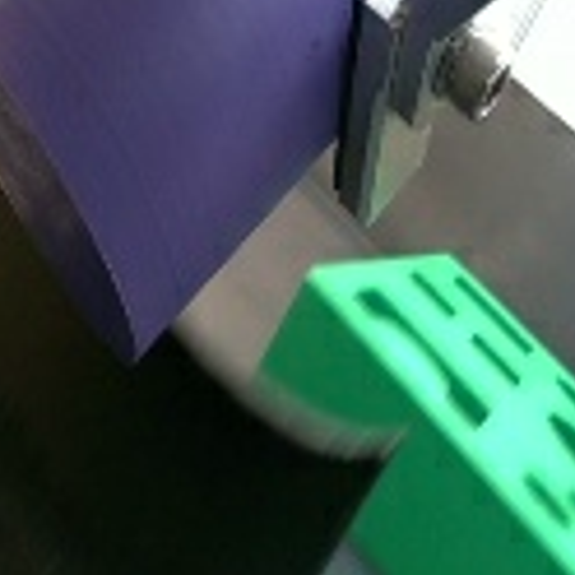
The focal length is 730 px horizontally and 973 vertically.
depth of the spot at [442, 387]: 11.2 inches
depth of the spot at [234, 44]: 4.3 inches
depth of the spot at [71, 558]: 6.9 inches
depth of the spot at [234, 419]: 6.6 inches
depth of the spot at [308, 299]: 11.2 inches
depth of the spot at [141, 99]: 4.0 inches
